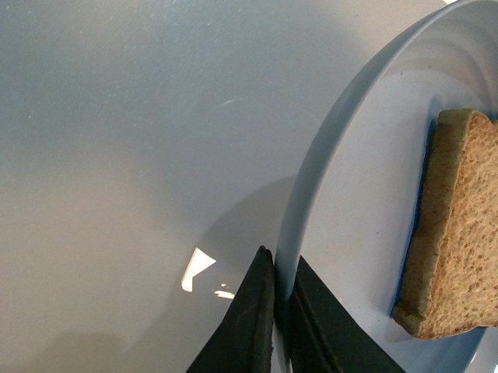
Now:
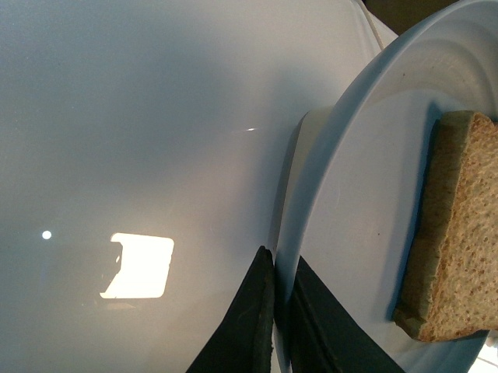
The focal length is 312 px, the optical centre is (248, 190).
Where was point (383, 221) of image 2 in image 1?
moved
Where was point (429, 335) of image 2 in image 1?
moved
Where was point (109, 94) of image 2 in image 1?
hidden
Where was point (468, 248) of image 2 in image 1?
moved
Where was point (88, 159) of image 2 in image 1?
hidden
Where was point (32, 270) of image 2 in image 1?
hidden
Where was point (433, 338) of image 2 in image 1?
moved
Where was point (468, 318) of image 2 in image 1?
moved
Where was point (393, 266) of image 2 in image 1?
moved
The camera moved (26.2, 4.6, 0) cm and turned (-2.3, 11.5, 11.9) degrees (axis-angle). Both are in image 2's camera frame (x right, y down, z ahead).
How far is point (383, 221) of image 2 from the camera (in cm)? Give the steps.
In image 1: it moved, so can't triangulate
Depth ~ 14.1 cm
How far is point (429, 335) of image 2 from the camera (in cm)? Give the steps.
In image 1: it moved, so can't triangulate
Depth ~ 15.3 cm
